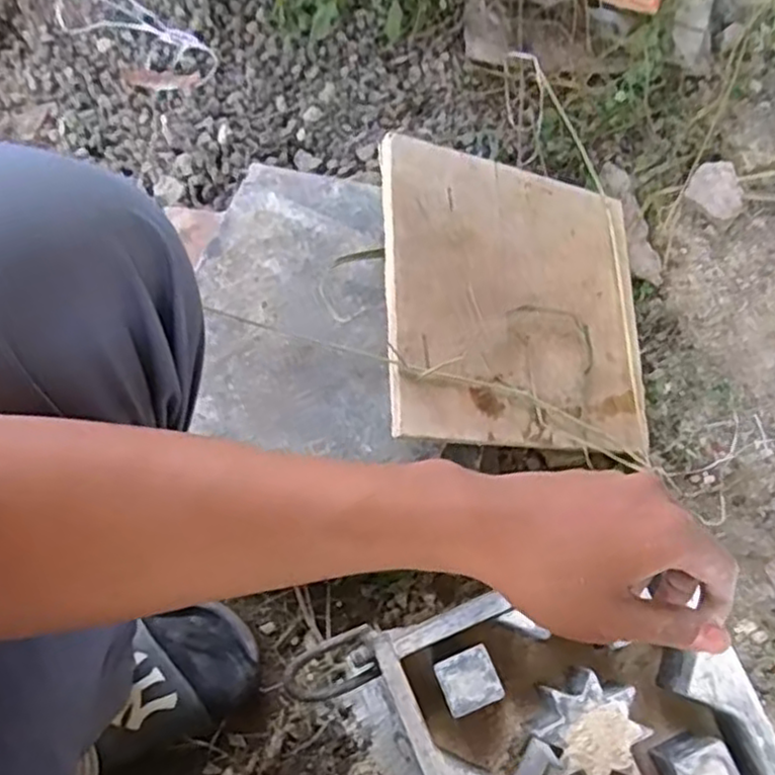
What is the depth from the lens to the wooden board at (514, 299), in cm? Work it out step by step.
Edge pixels: (491, 159), (491, 446)
Actual size across the line of sight ~ 24.0 cm
Apparent size = 446 - 159 = 287 px
Focal length ~ 730 px
Depth = focal length * actual size / apparent size = 730 * 24.0 / 287 = 61.0 cm
